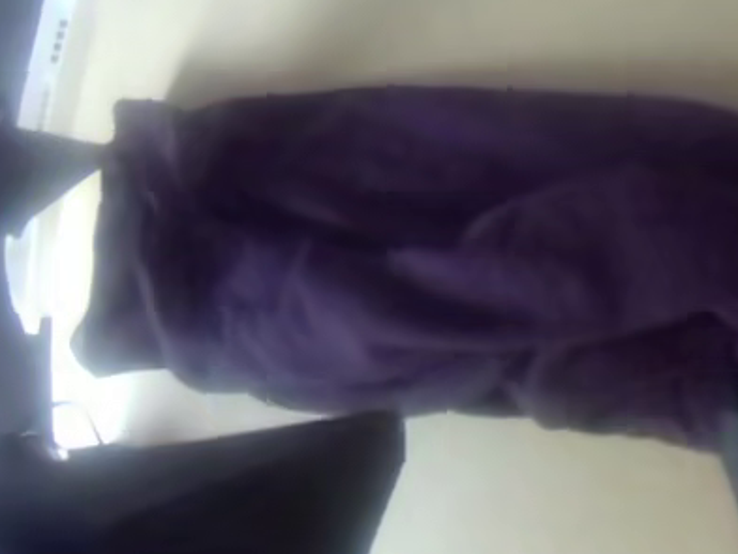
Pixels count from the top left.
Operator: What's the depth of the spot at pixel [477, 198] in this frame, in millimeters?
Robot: That's 260 millimeters.
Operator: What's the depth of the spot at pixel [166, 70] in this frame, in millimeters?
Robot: That's 533 millimeters.
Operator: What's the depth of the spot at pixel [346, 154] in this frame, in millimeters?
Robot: That's 319 millimeters.
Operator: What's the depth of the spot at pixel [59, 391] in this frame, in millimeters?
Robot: That's 774 millimeters.
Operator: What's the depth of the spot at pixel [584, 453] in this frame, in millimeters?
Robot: That's 247 millimeters.
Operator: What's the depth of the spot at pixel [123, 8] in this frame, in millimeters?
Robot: That's 642 millimeters.
